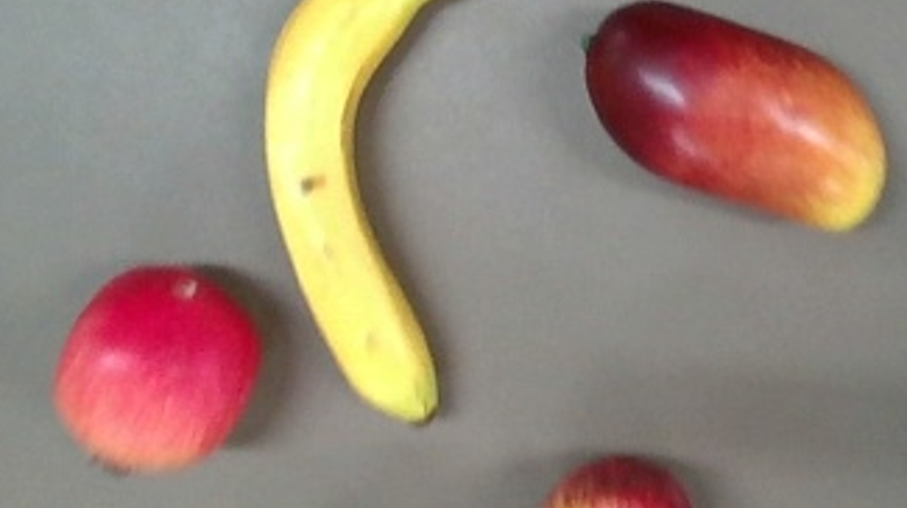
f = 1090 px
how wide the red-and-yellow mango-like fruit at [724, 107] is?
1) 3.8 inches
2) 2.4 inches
2)
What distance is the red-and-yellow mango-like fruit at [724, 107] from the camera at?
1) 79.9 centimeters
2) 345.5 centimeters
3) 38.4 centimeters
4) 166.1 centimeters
3)
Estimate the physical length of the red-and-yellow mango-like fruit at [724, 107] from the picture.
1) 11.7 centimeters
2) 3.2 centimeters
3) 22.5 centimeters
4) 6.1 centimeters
1)
